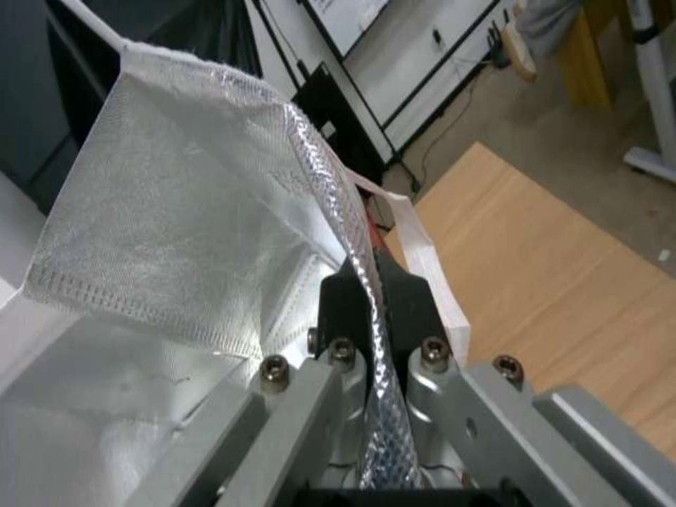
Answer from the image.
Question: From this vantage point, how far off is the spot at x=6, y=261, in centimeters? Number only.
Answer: 70.7

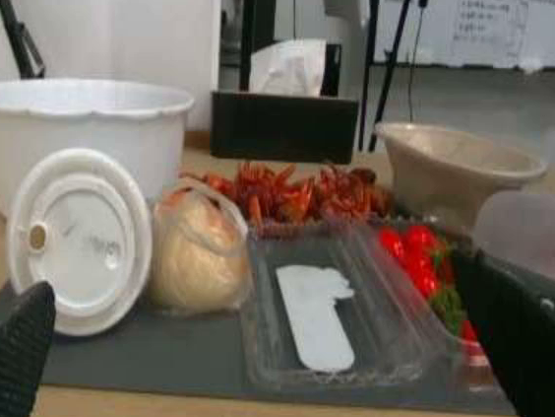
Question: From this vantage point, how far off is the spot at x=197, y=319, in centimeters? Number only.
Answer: 31.5

